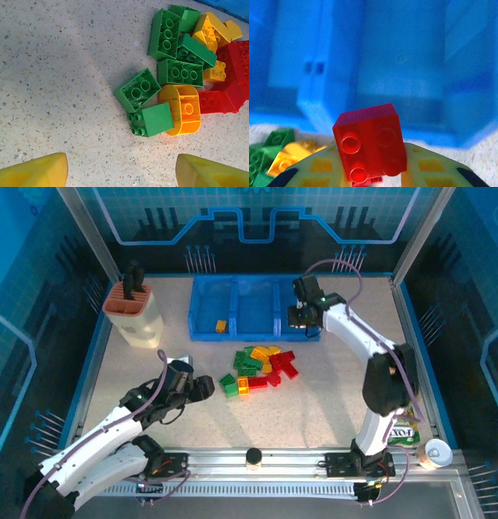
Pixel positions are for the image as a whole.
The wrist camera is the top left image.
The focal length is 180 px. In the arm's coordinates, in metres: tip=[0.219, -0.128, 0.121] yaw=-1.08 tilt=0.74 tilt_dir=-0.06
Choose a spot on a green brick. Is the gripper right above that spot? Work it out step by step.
Green brick: pixel (153, 118)
Where the gripper would land: (77, 142)
Offset right in the image: about 0.076 m
Offset up in the image: about 0.025 m
Image right, in the arm's axes = (cos(yaw), sin(yaw)) = (cos(-1.08), sin(-1.08)) = (0.471, -0.882)
Image up, in the arm's axes = (-sin(yaw), cos(yaw)) = (0.882, 0.471)
Move = offset right * image right + offset up * image up = 0.076 * (0.471, -0.882) + 0.025 * (0.882, 0.471) = (0.058, -0.055) m
Target = tip + move = (0.219, -0.128) + (0.058, -0.055) = (0.277, -0.183) m
Distance to move = sqrt(0.058^2 + (-0.055)^2) = 0.080 m
Lined up (within 0.02 m)? 0.080 >= 0.02, so no
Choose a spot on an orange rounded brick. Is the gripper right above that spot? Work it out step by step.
Orange rounded brick: pixel (180, 109)
Where the gripper would land: (77, 142)
Offset right in the image: about 0.106 m
Offset up in the image: about 0.035 m
Image right, in the arm's axes = (cos(yaw), sin(yaw)) = (cos(-1.08), sin(-1.08)) = (0.471, -0.882)
Image up, in the arm's axes = (-sin(yaw), cos(yaw)) = (0.882, 0.471)
Move = offset right * image right + offset up * image up = 0.106 * (0.471, -0.882) + 0.035 * (0.882, 0.471) = (0.081, -0.077) m
Target = tip + move = (0.219, -0.128) + (0.081, -0.077) = (0.300, -0.205) m
Distance to move = sqrt(0.081^2 + (-0.077)^2) = 0.112 m
Lined up (within 0.02 m)? 0.112 >= 0.02, so no
